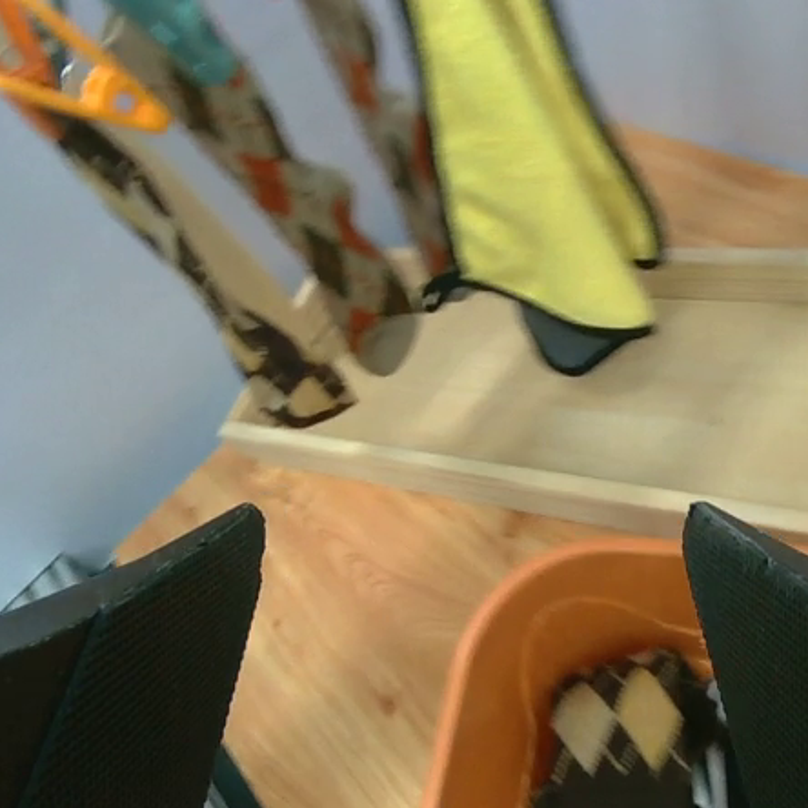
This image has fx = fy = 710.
Input: From the wrist camera's view, which side of the orange clip seen at (113, 99) faces away from the gripper: left or right?
A: right
B: left
Output: B
Input: If I flick the orange clip seen at (113, 99) sideways toward whichever left-or-right border of the image is closest, does it go left or right?
A: right
B: left
Output: B
Input: Would shoving the orange basket seen at (586, 605) rightward bring it closer to the middle of the picture?
A: yes
B: no
Output: B
